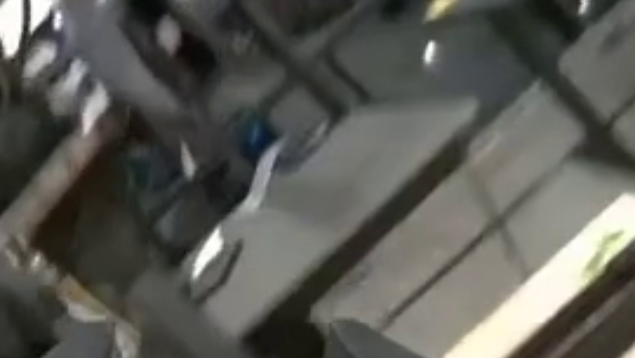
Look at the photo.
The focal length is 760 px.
(1) Please tell me the depth of point 480,71 as seen from the camera. Measure in m.
Solution: About 4.16 meters
(2) Report the depth value at point 525,24. Measure in m.
Solution: About 2.59 meters
(3) What depth would a depth sensor at the camera report for point 452,340? Measure in m.
Solution: About 2.67 meters
(4) Not the pixel distance, the real one: how far is point 368,62 from point 455,20? Measure in m.
Solution: About 1.29 meters
(5) Nearer to camera: point 368,62, or point 448,274?
Solution: Point 448,274
(6) Point 455,20 farther than point 236,217 by? Measure in m.
Solution: About 1.21 meters
(7) Quick check: how far is point 525,24 from point 480,71? Measure in m.
Solution: About 1.57 meters
